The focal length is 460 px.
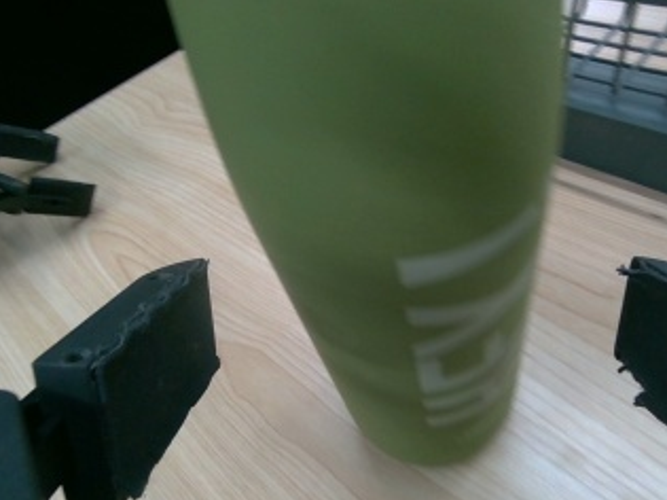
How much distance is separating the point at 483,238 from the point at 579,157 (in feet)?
0.694

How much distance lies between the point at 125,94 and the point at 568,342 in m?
0.435

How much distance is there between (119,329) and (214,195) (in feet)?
0.847

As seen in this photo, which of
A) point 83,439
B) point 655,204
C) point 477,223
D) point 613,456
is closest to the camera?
point 83,439

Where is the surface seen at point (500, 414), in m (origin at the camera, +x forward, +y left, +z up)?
(0.163, -0.061, -0.060)

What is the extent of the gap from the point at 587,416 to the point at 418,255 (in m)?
0.136

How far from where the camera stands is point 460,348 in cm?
11.2

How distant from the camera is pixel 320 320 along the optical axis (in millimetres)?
115

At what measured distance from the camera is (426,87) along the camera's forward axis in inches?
2.68

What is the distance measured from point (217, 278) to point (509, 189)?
0.211 m

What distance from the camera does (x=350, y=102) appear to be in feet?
0.229

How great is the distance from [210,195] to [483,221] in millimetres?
260

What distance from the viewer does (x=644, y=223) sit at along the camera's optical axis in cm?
22.3

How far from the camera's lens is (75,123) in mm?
435

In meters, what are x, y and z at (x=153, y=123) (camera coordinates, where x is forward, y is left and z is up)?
(0.402, 0.150, 0.106)

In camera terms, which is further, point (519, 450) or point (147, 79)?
point (147, 79)

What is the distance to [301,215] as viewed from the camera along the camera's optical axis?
87 millimetres

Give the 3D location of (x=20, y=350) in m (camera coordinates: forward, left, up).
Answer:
(0.267, 0.171, -0.055)

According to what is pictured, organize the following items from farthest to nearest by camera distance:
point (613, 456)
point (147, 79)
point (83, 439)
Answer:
point (147, 79)
point (613, 456)
point (83, 439)

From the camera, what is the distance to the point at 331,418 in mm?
199

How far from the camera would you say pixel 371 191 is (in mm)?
79

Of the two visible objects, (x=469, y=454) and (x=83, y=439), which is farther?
(x=469, y=454)

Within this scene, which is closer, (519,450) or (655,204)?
(519,450)
